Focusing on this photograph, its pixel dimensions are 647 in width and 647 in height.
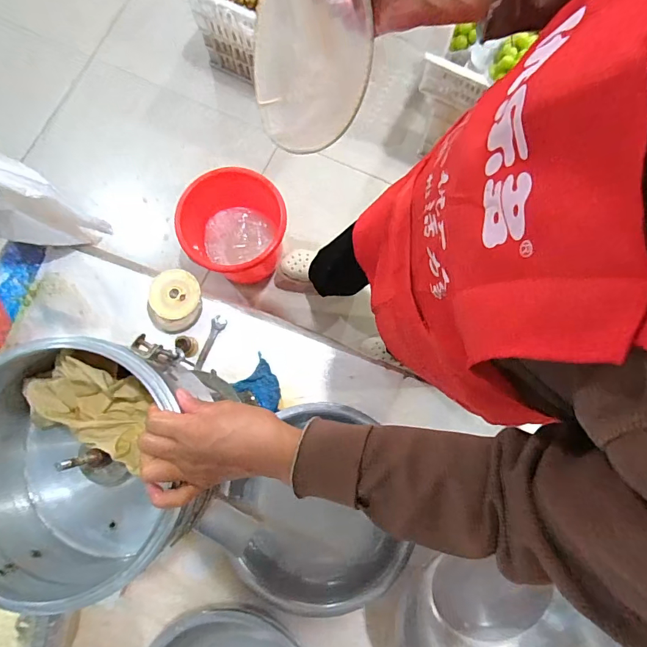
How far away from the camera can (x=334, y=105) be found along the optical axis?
1.526ft

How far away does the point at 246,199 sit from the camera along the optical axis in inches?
50.06

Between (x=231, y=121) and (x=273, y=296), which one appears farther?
(x=231, y=121)

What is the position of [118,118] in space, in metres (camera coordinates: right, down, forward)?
(-0.698, -0.700, 1.436)

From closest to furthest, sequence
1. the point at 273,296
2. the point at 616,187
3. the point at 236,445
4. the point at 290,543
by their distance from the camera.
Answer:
the point at 616,187
the point at 236,445
the point at 290,543
the point at 273,296

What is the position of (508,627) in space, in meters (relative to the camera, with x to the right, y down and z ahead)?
(0.286, 0.468, 0.650)

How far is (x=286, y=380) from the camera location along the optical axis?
81.7cm

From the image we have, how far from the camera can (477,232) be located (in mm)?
284

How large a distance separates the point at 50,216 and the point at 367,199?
913 mm

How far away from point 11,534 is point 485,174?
591 millimetres

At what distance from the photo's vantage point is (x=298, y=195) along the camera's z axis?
1.359m

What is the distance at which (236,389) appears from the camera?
80.4 cm

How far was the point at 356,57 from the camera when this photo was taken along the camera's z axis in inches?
16.76

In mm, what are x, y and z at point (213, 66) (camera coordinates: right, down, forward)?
(-399, -930, 1528)

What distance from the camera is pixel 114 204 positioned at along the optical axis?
1354 mm

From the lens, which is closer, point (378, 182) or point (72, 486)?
point (72, 486)

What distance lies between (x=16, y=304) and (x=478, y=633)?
3.389 ft

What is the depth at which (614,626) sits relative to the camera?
252mm

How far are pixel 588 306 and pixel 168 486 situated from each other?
352 mm

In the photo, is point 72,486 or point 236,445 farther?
point 72,486

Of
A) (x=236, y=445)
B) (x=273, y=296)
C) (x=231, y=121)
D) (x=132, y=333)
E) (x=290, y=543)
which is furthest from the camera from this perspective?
(x=231, y=121)

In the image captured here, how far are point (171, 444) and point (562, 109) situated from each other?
0.364 meters
